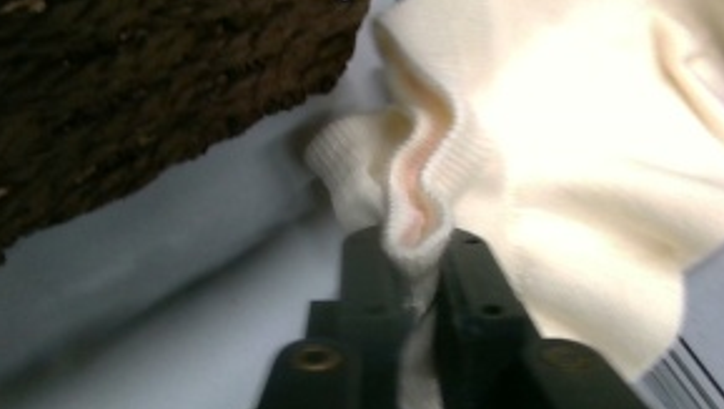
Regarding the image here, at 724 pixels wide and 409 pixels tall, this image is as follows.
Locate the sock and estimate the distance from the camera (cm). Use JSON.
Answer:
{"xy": [527, 151], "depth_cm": 10.7}

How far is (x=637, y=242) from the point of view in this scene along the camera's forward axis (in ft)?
0.349

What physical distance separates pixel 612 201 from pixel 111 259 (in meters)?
0.097

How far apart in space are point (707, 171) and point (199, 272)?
0.350ft

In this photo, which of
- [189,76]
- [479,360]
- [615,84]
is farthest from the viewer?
[615,84]

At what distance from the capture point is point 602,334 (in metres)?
0.097

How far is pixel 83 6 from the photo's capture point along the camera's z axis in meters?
0.069

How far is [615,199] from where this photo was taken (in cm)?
10.5

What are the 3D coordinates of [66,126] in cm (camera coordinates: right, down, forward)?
(-4.5, -1.2, 8.3)

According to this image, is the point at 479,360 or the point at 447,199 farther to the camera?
the point at 447,199

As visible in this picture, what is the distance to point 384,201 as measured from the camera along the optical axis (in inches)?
3.67

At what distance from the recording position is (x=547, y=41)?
0.118m

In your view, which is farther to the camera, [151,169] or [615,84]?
[615,84]

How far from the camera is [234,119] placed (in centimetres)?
10.9

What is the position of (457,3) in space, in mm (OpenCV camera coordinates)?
(18, -37, 103)

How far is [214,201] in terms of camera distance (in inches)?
4.43

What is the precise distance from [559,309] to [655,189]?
32 mm
